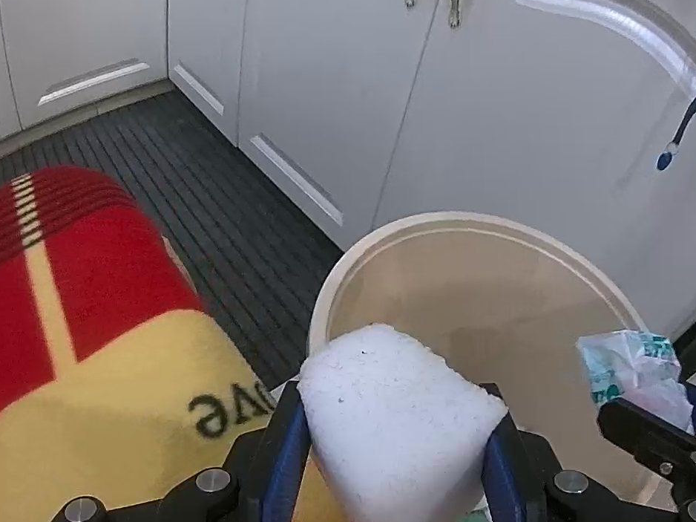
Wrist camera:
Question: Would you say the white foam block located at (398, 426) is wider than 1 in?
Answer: yes

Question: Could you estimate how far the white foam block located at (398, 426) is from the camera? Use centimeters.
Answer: I'd say 10.5 cm.

